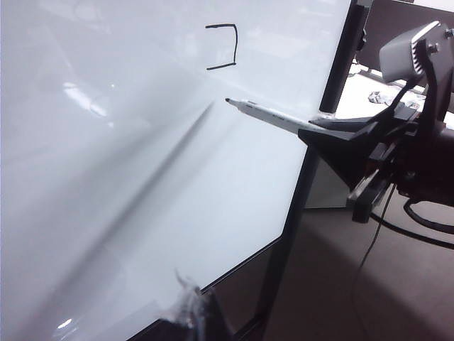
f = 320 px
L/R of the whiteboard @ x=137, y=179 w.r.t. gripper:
left
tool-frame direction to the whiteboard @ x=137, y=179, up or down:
down
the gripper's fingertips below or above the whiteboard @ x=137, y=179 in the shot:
below
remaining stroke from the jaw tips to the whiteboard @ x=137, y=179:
24.9 cm
